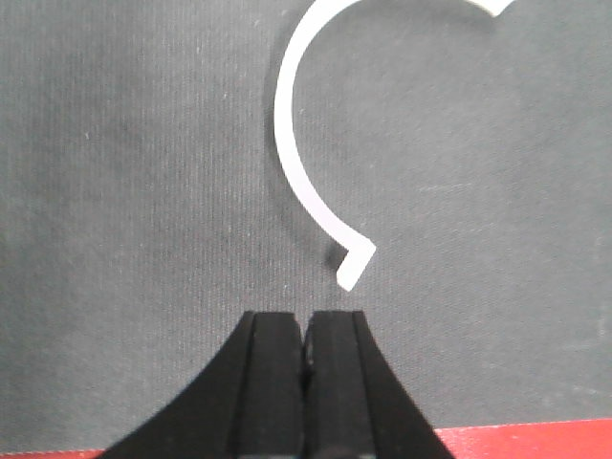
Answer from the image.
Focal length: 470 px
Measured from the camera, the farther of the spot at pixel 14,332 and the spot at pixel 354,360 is the spot at pixel 14,332.
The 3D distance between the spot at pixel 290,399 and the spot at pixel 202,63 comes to 202 millimeters.
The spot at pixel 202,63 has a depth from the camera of 245 millimeters.
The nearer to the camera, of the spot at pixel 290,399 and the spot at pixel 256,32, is the spot at pixel 290,399.
